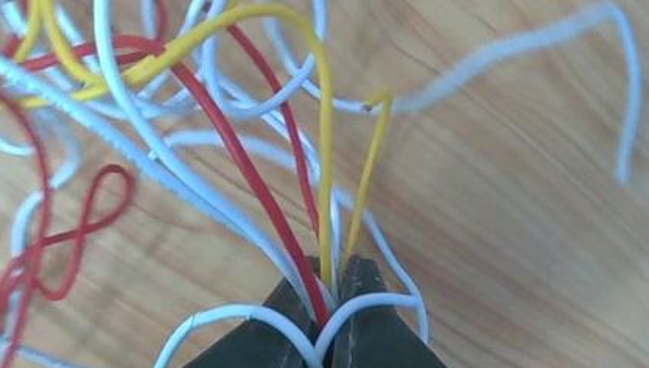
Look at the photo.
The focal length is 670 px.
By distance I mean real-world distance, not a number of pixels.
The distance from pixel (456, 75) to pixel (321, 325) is 6.9 cm.
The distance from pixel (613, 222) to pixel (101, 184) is 12.0 cm.
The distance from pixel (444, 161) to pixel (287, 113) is 3.8 cm.
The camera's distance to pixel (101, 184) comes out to 15.7 cm.
